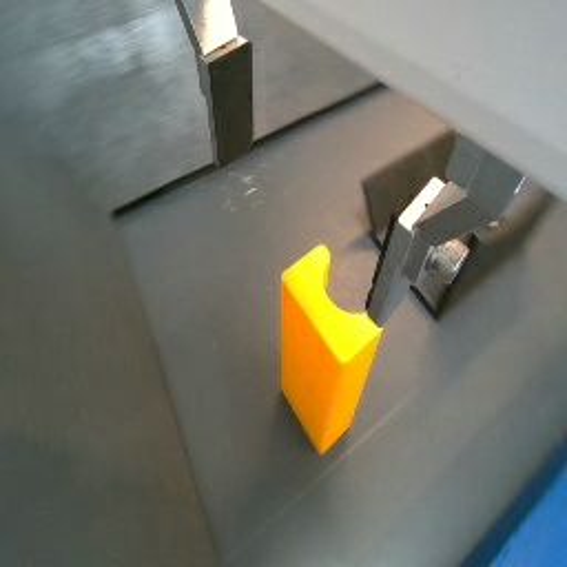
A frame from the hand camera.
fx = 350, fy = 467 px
The camera's distance to pixel (21, 54) comes out to 300 mm.
The z-distance from the camera to pixel (102, 503) is 171 mm.
Relative to the camera, pixel (508, 255) sits at a depth of 300 mm.
Straight-line distance, pixel (102, 497) to pixel (96, 461): 15 mm.
